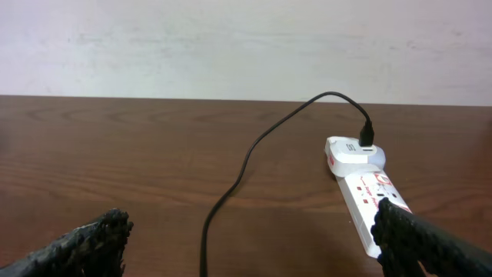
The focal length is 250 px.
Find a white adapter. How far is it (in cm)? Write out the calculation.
Pixel: (356, 161)
Opposite edges: (345, 200), (390, 181)
Span in pixels = sqrt((390 - 345)^2 + (200 - 181)^2) = 49 px
Physical span: about 6.6 cm
Depth = focal length * physical span / span in pixels = 250 * 6.6 / 49 = 33.7 cm
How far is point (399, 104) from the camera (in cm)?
60.6
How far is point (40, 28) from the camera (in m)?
0.560
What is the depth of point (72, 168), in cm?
39.1
